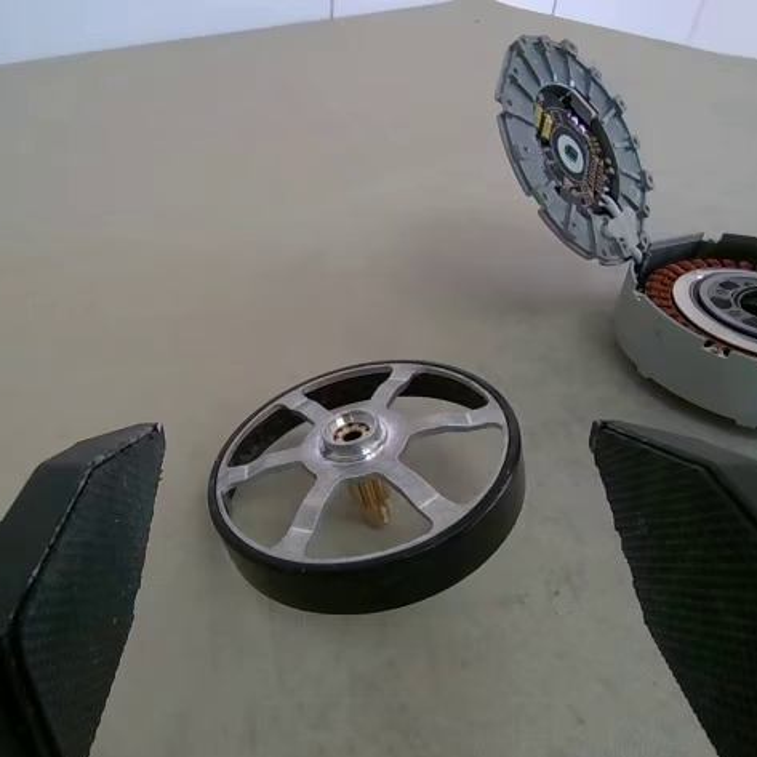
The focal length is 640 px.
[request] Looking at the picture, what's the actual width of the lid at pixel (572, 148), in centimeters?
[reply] about 4.3 cm
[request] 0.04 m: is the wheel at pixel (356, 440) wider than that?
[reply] yep
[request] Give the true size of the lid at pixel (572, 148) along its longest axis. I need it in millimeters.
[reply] about 86 mm
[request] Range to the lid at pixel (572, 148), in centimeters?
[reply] about 23.2 cm
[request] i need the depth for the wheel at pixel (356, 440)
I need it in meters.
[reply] about 0.166 m
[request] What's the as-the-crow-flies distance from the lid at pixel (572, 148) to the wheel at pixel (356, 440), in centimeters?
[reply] about 14.8 cm
